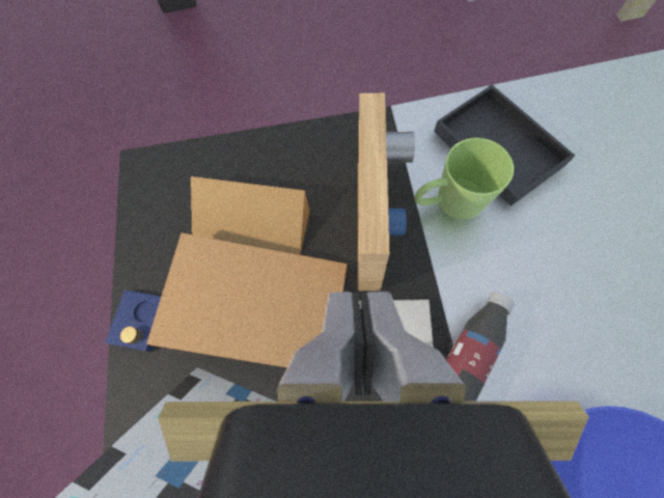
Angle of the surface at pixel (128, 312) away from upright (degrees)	89
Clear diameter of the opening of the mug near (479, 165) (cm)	7.6
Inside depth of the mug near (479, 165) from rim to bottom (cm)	8.2
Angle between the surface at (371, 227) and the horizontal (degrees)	0
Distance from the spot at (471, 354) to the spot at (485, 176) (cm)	24.3
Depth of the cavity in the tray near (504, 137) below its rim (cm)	2.0
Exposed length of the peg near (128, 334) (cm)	1.6
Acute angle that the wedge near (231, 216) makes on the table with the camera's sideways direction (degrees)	10
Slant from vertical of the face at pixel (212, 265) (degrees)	79
